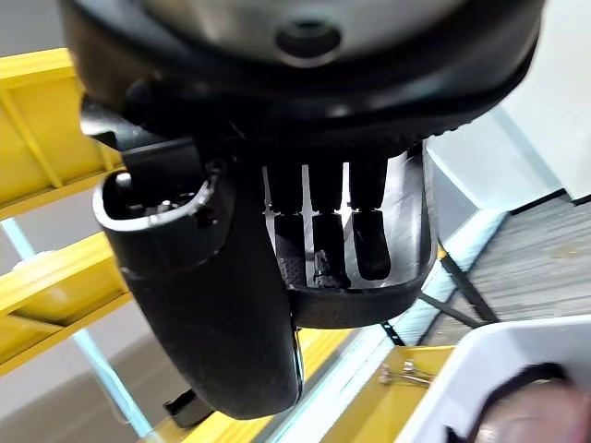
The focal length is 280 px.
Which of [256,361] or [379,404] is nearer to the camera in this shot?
[256,361]

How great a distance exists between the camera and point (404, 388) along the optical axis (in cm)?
90.4

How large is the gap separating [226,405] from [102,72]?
7.9cm

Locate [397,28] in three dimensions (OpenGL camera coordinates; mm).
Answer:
(16, 32, -44)

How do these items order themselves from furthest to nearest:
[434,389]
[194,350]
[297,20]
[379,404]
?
[379,404] → [434,389] → [194,350] → [297,20]

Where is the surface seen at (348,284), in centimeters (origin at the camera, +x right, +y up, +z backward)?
(1.8, -1.7, -9.3)

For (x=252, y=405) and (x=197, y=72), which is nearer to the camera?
(x=197, y=72)

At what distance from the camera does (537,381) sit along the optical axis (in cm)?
35.6

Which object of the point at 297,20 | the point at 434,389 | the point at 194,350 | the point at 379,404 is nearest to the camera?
the point at 297,20

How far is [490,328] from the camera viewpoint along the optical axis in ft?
1.417

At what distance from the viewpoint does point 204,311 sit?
0.198 feet

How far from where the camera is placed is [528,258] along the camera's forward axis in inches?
56.25

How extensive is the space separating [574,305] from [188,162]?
4.625ft

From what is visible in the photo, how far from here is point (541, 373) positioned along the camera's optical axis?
1.192ft

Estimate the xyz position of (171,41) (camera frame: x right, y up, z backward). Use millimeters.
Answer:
(-20, 30, -44)

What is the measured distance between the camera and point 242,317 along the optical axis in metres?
0.062

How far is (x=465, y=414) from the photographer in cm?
35.9

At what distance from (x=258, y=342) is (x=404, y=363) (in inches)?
41.23

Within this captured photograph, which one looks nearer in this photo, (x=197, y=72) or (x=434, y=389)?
(x=197, y=72)

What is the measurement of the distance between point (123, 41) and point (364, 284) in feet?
0.281

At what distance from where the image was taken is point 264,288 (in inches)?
2.49

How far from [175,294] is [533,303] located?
149.7 cm

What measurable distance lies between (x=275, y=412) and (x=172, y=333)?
41mm
